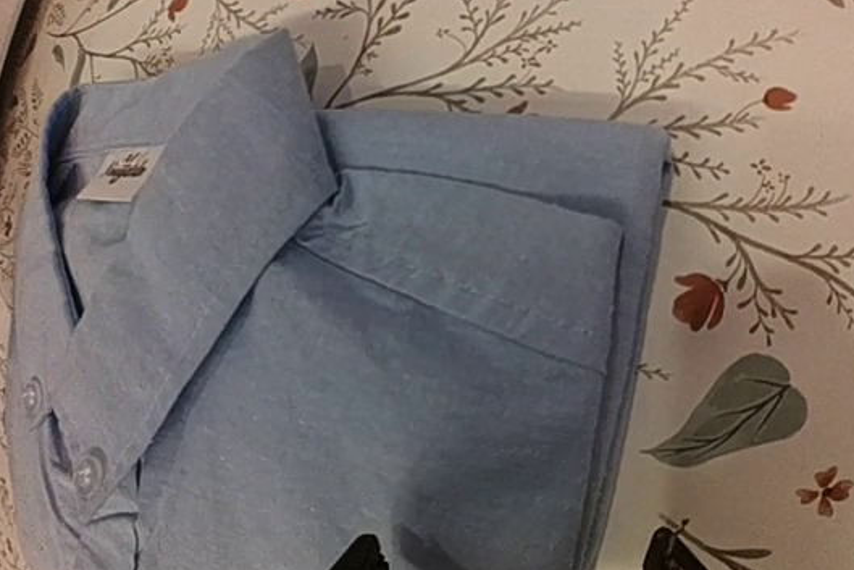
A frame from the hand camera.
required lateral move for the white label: Left.
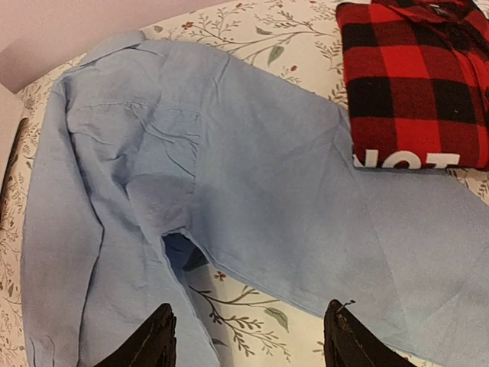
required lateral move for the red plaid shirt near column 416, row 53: Right.
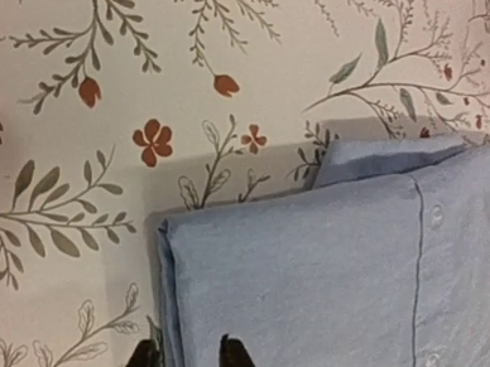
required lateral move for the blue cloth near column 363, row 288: Right.
